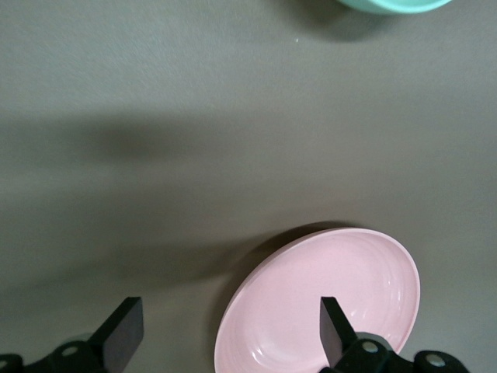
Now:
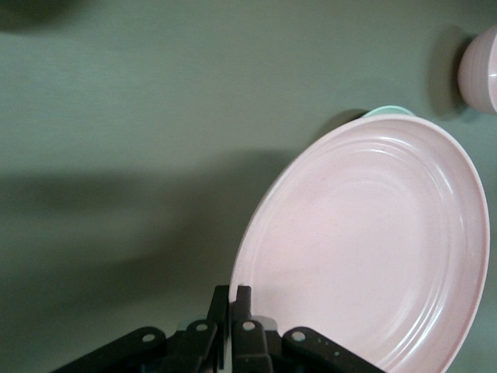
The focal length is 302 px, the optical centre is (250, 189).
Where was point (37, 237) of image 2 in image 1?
[359, 210]
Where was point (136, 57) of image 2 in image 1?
[445, 40]
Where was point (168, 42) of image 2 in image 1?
[472, 19]
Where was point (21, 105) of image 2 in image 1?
[364, 99]
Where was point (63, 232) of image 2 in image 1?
[374, 206]
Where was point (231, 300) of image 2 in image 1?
on the gripper
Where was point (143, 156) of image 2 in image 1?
[435, 135]
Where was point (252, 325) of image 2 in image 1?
on the gripper
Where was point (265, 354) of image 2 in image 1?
on the gripper
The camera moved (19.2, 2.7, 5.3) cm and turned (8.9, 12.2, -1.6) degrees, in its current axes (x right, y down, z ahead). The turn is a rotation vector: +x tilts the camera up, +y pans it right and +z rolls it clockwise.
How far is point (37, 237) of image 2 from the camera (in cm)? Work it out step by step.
Match in image 1: (359, 210)
Lens distortion: small
Corrected for the turn = (359, 210) rotated by (-8.9, -12.2, 1.6) degrees = (291, 258)
Parallax in x = 291 - 37 = 254 px
Pixels from centre = 291 - 250 = 41 px
Depth = (focal length × move right - pixels from centre × move ahead) / parallax = (302 × 19.2 - 41 × 5.3) / 254 = (5798.4 - 217.3) / 254 = 5581.1 / 254 = 22.0 cm
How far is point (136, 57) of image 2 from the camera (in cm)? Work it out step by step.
Match in image 1: (445, 40)
Lens distortion: small
Corrected for the turn = (445, 40) rotated by (-8.9, -12.2, 1.6) degrees = (359, 110)
Parallax in x = 359 - 136 = 223 px
Pixels from centre = 359 - 250 = 109 px
Depth = (focal length × move right - pixels from centre × move ahead) / parallax = (302 × 19.2 - 109 × 5.3) / 223 = (5798.4 - 577.7) / 223 = 5220.7 / 223 = 23.4 cm
